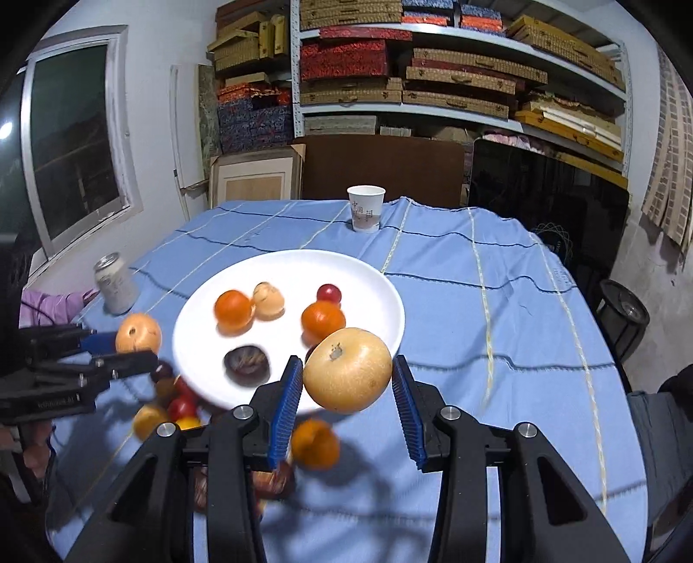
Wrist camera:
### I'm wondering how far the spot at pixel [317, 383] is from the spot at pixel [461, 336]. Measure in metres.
Roughly 0.232 metres in a straight line.

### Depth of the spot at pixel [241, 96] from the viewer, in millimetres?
The spot at pixel [241, 96] sits about 1224 millimetres away.

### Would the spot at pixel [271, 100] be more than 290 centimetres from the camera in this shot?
no

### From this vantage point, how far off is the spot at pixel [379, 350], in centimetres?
About 11.8 centimetres from the camera.

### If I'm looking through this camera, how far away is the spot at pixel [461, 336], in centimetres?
29.0 centimetres.

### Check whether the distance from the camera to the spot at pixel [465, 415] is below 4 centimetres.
no

